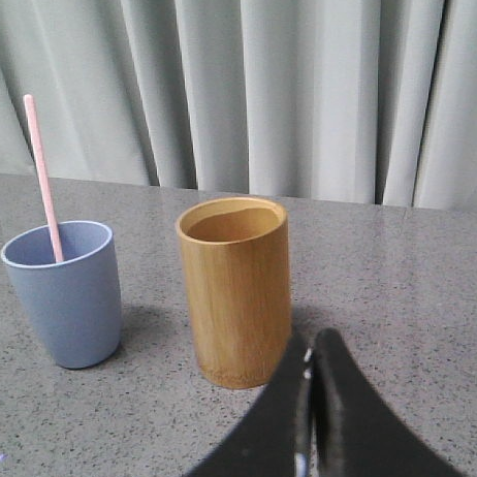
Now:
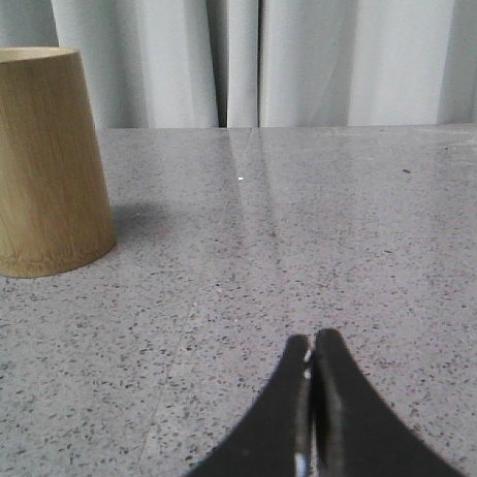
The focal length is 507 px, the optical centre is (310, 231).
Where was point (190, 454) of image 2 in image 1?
out of view
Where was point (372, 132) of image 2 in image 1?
out of view
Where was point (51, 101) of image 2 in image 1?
[264, 267]
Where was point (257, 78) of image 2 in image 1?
[417, 163]
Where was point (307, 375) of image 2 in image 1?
on the gripper
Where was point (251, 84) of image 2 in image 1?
[410, 168]
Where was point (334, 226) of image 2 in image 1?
out of view
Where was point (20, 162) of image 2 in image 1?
[236, 311]
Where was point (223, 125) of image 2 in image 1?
[379, 199]
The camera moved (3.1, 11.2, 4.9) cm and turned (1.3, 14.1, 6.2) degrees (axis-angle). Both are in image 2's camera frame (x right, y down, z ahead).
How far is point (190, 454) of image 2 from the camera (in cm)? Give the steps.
In image 1: out of view, so can't triangulate
Depth ≈ 19.6 cm
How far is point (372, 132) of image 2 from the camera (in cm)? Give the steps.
In image 1: out of view, so can't triangulate
Depth ≈ 63.0 cm
